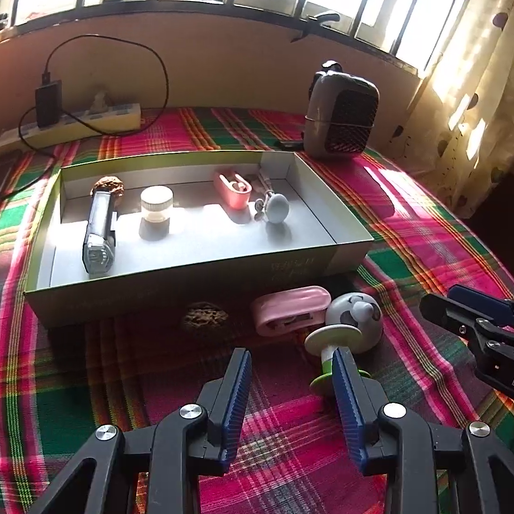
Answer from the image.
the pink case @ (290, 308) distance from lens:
16.7 centimeters
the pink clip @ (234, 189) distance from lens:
25.8 centimeters
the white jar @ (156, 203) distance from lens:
20.3 centimeters
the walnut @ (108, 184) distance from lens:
19.3 centimeters
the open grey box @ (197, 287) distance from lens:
16.6 centimeters
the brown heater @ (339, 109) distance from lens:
33.2 centimeters
